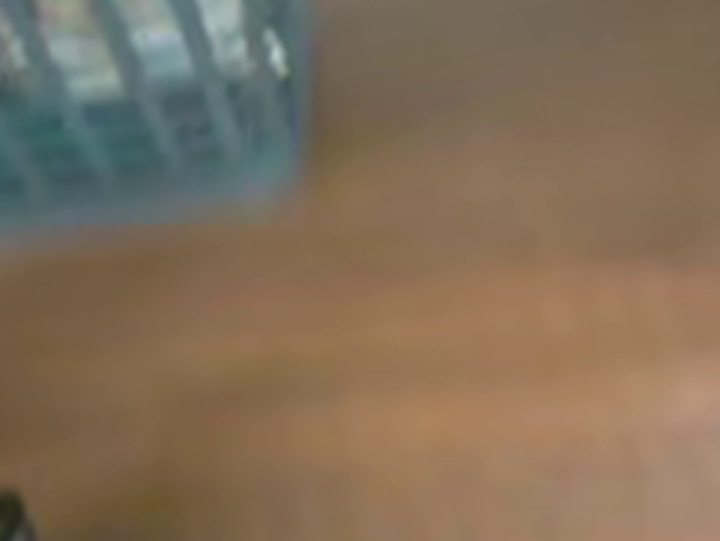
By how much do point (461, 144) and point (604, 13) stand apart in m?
0.155

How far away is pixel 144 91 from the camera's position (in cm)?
48.5

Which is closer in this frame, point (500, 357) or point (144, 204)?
point (500, 357)

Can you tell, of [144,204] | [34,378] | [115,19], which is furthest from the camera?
[144,204]

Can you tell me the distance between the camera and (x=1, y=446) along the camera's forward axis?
505mm

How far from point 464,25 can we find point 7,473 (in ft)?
1.259

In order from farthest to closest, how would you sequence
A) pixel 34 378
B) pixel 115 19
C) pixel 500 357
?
pixel 34 378
pixel 500 357
pixel 115 19

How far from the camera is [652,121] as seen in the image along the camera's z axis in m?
0.570

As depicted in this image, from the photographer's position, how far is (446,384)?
0.484 metres

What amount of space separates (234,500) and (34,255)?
202 mm

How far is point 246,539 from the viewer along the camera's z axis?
45.4cm

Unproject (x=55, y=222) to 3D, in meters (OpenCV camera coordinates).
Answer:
(-0.167, -0.028, 0.577)

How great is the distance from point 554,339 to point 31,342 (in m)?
0.271

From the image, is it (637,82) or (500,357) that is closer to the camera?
(500,357)

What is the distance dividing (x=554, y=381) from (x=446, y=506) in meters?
0.081

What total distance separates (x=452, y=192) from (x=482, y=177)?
0.020 metres

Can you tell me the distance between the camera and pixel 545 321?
49.6 centimetres

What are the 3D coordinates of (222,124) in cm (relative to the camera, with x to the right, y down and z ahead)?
(-6.7, -7.5, 50.7)

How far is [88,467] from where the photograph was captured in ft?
1.606

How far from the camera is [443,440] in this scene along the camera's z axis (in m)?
0.465

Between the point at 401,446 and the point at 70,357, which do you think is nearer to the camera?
the point at 401,446

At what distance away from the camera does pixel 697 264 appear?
0.501 m

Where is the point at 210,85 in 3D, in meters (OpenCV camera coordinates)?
(-0.070, -0.091, 0.483)
